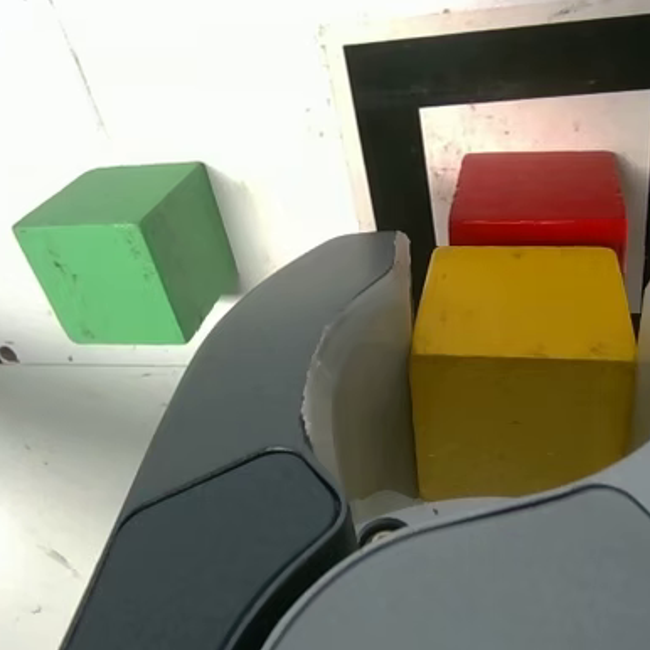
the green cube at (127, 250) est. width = 0.05 meters
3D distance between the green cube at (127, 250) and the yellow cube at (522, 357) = 0.11 meters
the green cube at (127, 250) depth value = 0.17 meters
